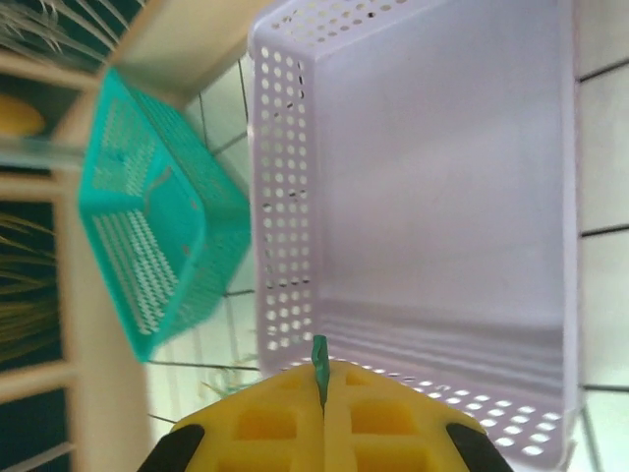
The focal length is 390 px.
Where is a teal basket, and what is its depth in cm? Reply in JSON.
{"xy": [164, 215], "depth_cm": 65.5}
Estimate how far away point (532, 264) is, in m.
0.27
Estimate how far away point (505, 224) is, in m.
0.28
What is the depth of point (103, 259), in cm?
59.2
